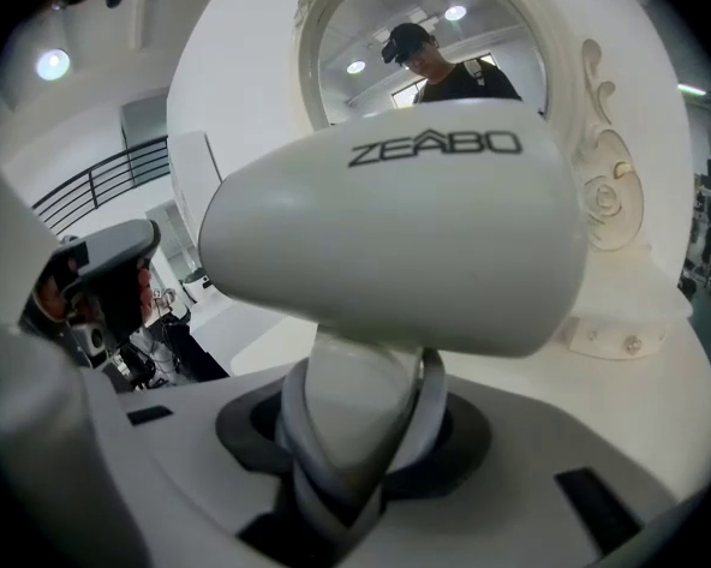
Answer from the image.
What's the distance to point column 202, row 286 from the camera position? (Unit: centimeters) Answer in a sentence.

Point column 202, row 286 has a depth from the camera of 209.2cm.

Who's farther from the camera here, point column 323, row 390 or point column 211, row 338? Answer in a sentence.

Comparing how far point column 323, row 390 and point column 211, row 338 are from the camera, the farther is point column 211, row 338.

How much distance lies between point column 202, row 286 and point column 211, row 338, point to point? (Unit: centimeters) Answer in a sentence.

The straight-line distance between point column 202, row 286 and point column 211, row 338 is 169.7cm.

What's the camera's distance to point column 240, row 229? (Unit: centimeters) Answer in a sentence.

Looking through the camera, point column 240, row 229 is about 6.6cm away.

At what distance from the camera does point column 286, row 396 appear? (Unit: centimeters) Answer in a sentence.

The estimated depth of point column 286, row 396 from the camera is 6.7cm.

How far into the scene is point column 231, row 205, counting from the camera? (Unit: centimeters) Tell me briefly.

Point column 231, row 205 appears at a camera distance of 7.0cm.

